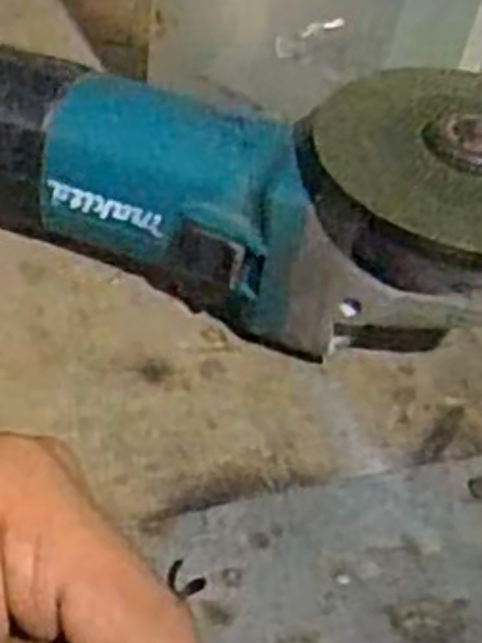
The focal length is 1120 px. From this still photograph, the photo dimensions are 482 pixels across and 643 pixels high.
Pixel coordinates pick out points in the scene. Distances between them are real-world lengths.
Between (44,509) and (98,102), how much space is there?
7.53 inches

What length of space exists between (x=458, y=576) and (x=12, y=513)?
0.16 m

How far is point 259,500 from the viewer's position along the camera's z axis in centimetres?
35.4

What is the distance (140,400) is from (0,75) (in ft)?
0.42

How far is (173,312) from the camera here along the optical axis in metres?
0.41

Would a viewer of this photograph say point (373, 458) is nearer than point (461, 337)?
Yes

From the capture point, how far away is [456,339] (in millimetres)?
422

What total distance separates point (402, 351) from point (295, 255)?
70mm

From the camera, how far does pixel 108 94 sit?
15.56 inches

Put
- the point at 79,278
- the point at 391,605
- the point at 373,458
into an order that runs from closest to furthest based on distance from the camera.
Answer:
the point at 391,605
the point at 373,458
the point at 79,278

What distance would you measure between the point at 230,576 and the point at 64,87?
6.96 inches

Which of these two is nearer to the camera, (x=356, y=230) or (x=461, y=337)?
(x=356, y=230)

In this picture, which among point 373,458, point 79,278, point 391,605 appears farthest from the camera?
point 79,278

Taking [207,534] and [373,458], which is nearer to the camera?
[207,534]

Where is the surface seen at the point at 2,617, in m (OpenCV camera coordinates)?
(-0.051, 0.062, 0.242)

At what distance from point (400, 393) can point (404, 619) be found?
9.1 centimetres

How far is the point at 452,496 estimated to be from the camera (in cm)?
36.9

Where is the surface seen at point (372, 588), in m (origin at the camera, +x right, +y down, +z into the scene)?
(0.036, 0.075, 0.339)

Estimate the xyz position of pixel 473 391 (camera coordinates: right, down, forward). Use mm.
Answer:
(80, 23, 406)

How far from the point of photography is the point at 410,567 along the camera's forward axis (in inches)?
13.65

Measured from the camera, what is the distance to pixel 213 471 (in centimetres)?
36.3

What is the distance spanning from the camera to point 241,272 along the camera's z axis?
1.244ft

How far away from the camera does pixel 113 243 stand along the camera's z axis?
40.2 centimetres
